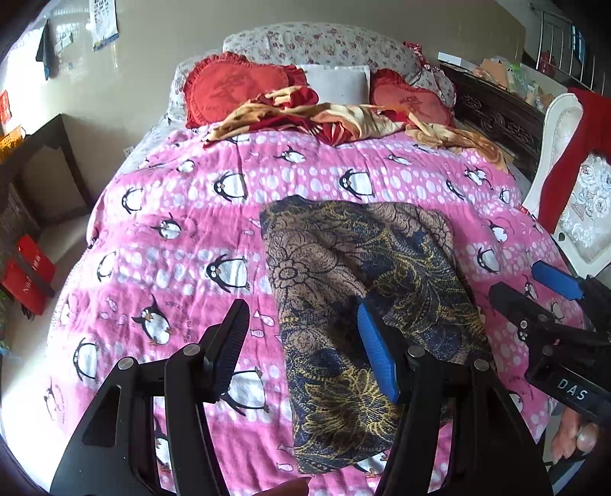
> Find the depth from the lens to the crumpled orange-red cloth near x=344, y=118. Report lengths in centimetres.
40.3 cm.
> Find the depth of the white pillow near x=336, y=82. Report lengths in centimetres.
68.4 cm.
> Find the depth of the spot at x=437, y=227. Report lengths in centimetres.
23.8 cm.
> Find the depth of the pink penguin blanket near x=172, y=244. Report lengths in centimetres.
27.5 cm.
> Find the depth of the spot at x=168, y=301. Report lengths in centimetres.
23.3 cm.
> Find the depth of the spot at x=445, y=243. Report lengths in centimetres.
22.4 cm.
